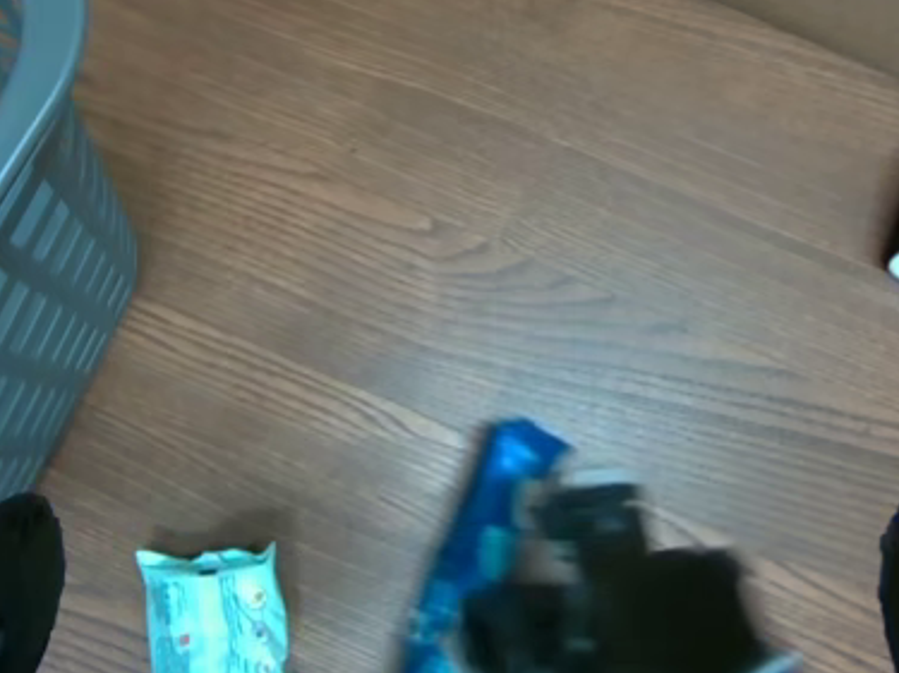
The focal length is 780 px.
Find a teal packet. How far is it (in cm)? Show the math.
Pixel: (209, 595)
Edges: (147, 625), (286, 619)
Size in the image = sqrt((286 - 147)^2 + (625 - 619)^2) = 139 px
True size ≈ 7.4 cm
Distance from the camera = focal length * true size / size in the image = 780 * 7.4 / 139 = 41.5 cm
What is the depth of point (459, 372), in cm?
49.5
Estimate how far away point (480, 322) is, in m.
0.51
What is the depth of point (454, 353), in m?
0.50
